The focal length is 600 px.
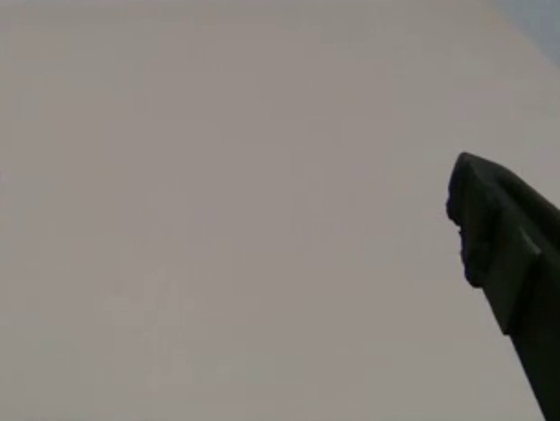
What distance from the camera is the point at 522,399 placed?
349mm

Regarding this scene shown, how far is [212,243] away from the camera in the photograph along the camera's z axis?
0.401 meters

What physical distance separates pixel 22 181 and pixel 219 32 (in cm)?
27.3

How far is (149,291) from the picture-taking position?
0.369 meters

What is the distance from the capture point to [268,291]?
15.00 inches

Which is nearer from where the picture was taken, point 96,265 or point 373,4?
point 96,265

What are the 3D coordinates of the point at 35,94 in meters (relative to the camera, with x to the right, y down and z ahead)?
(-0.216, -0.102, 0.499)

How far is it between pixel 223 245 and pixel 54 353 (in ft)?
0.424

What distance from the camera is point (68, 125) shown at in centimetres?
47.3

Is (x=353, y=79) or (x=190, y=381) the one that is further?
(x=353, y=79)

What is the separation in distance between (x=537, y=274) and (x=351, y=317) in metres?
0.279

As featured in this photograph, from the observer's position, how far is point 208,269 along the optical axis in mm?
386

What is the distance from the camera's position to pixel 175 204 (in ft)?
1.388

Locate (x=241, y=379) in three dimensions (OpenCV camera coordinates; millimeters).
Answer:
(-23, 94, 337)

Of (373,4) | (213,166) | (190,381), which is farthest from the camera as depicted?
(373,4)

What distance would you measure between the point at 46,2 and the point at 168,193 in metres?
0.341

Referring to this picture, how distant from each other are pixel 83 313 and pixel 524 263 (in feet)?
0.985

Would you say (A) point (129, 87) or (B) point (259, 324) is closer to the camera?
(B) point (259, 324)

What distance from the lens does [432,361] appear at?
0.360 metres

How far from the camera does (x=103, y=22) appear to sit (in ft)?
1.960

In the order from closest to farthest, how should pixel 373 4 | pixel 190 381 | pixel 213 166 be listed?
pixel 190 381
pixel 213 166
pixel 373 4

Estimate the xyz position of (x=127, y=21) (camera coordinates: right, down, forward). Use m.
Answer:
(-0.160, -0.199, 0.604)

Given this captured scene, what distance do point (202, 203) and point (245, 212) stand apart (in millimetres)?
31
